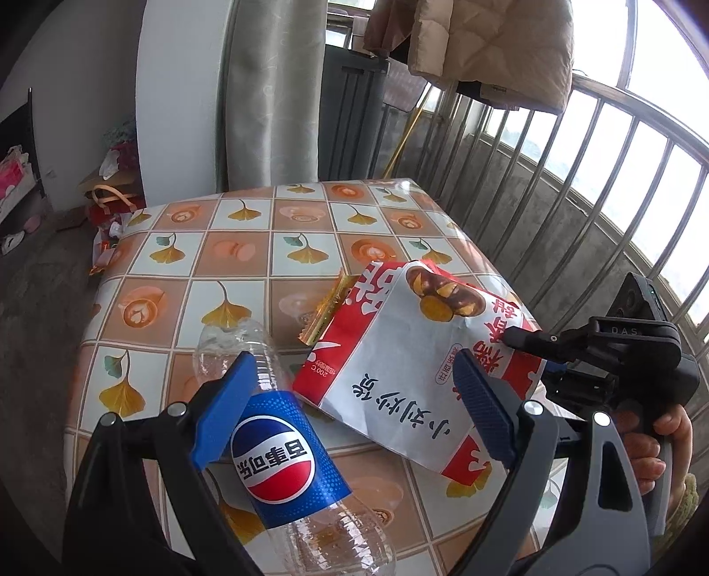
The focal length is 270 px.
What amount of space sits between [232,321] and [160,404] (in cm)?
11.2

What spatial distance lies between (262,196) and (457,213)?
1.204 meters

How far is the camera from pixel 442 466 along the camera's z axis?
0.538 ft

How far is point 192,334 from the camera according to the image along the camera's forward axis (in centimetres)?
22.8

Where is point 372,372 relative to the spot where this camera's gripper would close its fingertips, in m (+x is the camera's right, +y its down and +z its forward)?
(0.012, 0.032, 0.065)

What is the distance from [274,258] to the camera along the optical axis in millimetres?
333

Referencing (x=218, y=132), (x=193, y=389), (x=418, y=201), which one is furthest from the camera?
(x=218, y=132)

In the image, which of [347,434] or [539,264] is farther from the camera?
[539,264]

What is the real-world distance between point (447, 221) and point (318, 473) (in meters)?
0.504

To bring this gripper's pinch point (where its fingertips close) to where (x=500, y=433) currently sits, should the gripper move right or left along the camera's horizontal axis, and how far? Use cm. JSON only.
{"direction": "right", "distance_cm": 4.4}

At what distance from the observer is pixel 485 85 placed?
0.682m

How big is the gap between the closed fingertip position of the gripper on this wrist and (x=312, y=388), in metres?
0.083

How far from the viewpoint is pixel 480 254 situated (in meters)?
0.447

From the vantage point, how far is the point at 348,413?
0.609 ft

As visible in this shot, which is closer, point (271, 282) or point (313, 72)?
point (271, 282)

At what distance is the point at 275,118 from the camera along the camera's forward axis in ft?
2.247

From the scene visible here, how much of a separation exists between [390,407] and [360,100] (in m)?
0.895

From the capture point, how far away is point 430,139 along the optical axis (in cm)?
147.2

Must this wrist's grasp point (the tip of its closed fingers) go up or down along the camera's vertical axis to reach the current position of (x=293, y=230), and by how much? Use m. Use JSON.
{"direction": "up", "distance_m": 0.111}

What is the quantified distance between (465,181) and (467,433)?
4.587 ft

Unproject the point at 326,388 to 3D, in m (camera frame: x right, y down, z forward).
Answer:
(-0.022, 0.079, 0.192)

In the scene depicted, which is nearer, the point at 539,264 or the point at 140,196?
the point at 140,196

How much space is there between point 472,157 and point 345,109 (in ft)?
2.595

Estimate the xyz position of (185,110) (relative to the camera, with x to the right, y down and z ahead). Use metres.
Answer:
(-0.515, -0.520, 0.574)

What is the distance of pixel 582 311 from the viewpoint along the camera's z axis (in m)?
0.748

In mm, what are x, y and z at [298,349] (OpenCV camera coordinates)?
(-54, 62, 246)

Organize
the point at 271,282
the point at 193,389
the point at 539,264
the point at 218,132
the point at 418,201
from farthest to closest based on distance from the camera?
the point at 539,264, the point at 218,132, the point at 418,201, the point at 271,282, the point at 193,389
